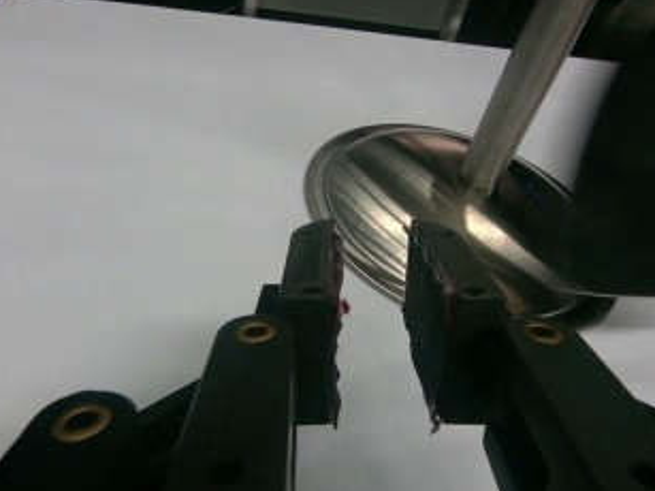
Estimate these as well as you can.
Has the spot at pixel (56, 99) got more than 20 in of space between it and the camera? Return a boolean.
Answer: False
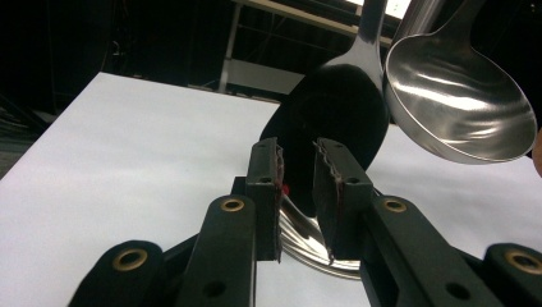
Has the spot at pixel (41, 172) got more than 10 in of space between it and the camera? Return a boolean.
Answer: False
